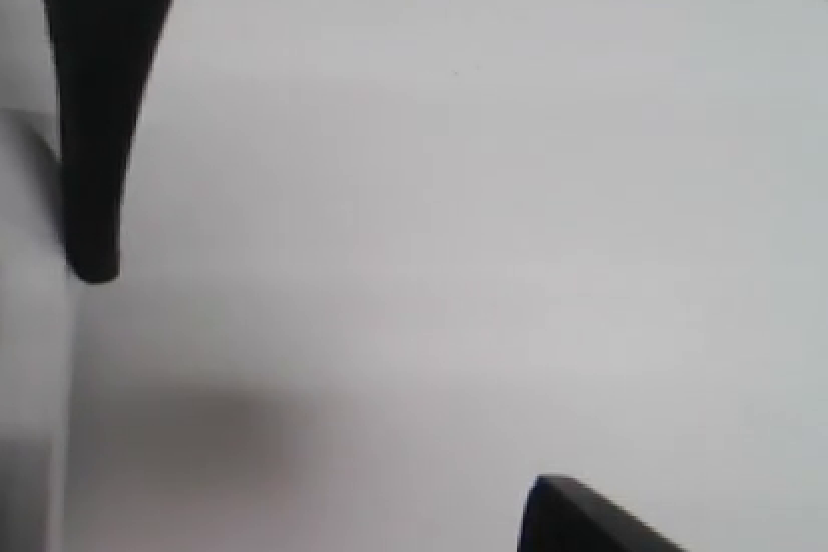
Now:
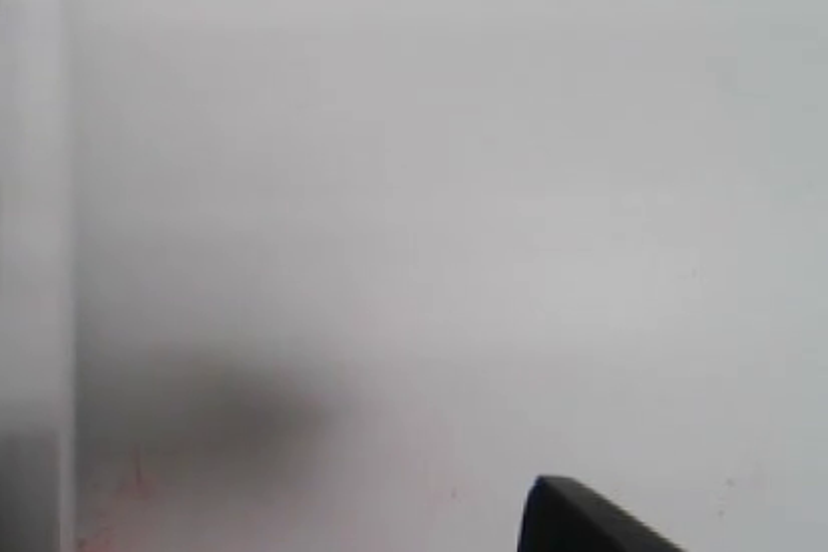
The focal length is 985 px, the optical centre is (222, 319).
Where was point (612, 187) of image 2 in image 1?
hidden
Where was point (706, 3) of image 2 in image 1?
[713, 329]
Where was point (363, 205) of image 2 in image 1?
[356, 543]
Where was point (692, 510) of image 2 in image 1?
out of view
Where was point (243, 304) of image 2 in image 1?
out of view
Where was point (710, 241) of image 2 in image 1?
out of view
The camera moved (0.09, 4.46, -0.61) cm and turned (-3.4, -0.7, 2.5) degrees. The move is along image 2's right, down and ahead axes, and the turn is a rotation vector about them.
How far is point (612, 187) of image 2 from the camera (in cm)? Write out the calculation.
Same point in image 1: hidden, so can't triangulate
Estimated depth ≈ 17.1 cm
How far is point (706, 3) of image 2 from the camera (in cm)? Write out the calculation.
Same point in image 1: (713, 329)
Lens distortion: small
With the camera's turn undone = (713, 329) rotated by (3.4, 0.7, -2.5) degrees = (728, 249)
Shift in y = 249 - 3 = 246 px
Pixels from centre = 249 - 319 = -70 px
Depth = (focal length × move down - pixels from centre × move ahead) / shift = (985 × 4.46 - (-70) × (-0.61)) / 246 = (4393.1 - 42.7) / 246 = 4350.4 / 246 = 17.7 cm
